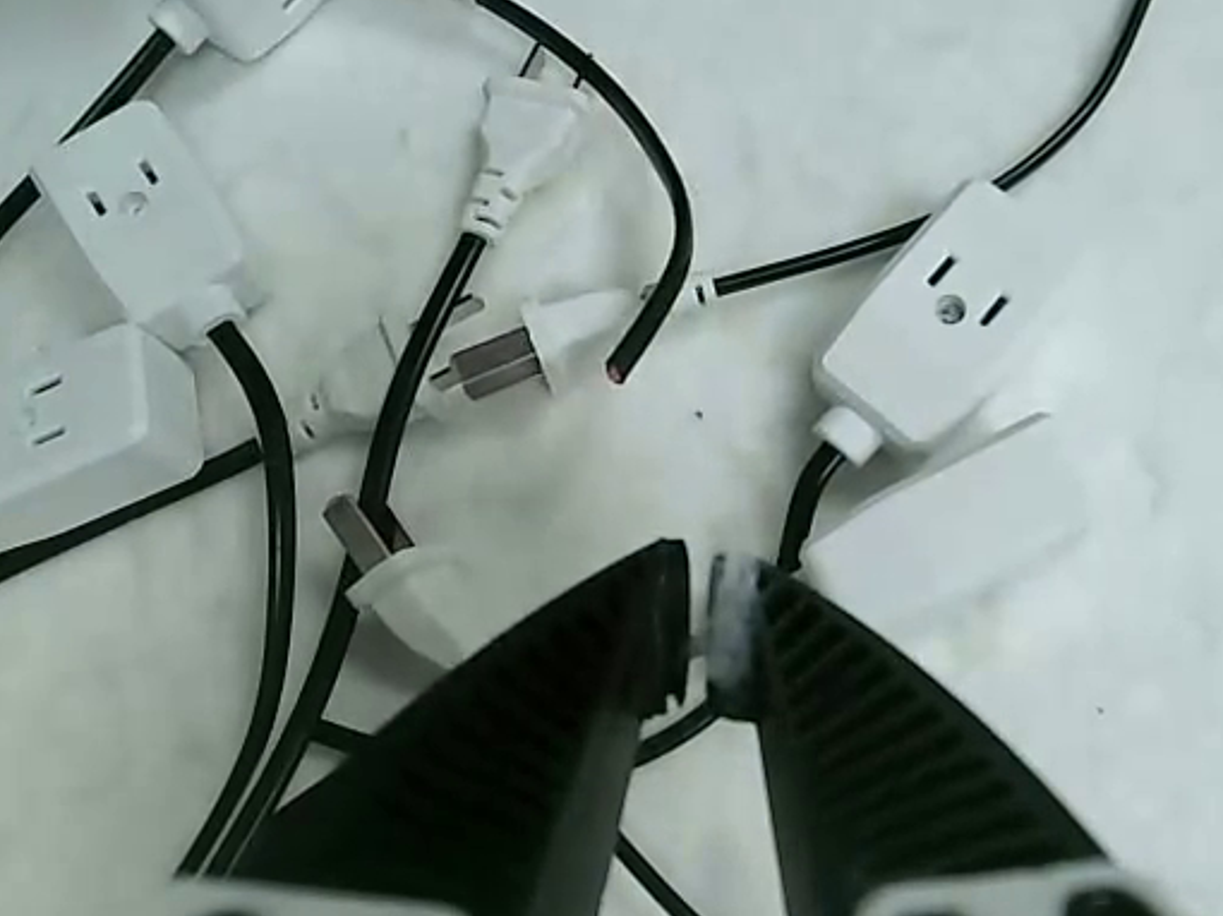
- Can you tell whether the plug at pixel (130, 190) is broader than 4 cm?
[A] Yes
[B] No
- [B] No
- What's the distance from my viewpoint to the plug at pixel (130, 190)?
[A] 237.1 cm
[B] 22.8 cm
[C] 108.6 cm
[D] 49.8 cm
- [B] 22.8 cm
